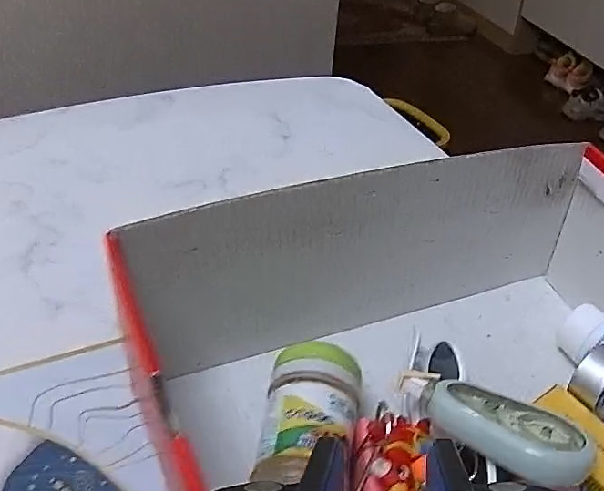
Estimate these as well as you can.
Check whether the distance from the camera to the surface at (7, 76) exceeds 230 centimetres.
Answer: no
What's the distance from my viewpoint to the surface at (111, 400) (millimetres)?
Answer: Around 353 millimetres.
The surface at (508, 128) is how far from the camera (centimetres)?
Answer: 215.3 centimetres, roughly.
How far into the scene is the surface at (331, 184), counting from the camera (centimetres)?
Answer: Its depth is about 32.9 centimetres.
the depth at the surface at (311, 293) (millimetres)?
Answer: Approximately 366 millimetres.
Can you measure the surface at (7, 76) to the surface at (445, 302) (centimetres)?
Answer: They're about 103.2 centimetres apart.
